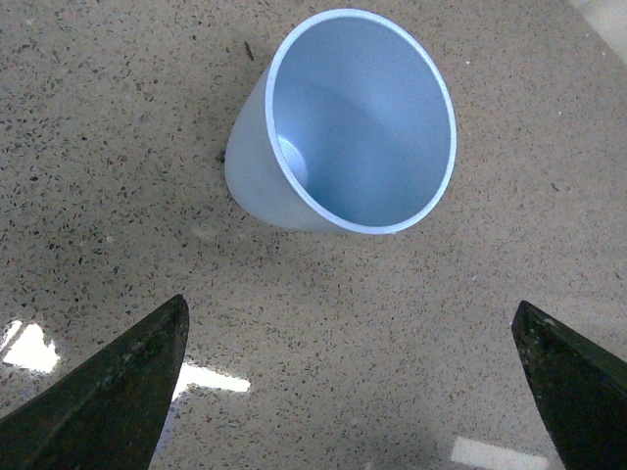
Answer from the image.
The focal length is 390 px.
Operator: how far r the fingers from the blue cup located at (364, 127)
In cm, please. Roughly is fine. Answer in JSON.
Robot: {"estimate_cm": 12}
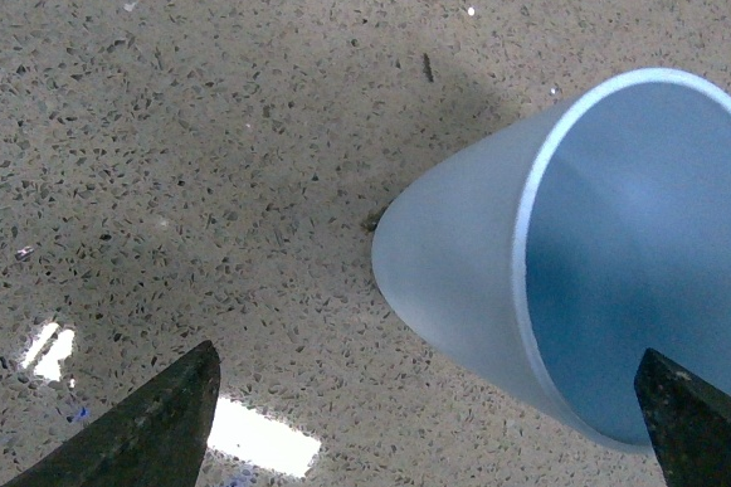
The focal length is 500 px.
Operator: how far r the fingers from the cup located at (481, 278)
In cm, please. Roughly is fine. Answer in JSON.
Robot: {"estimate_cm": 2}
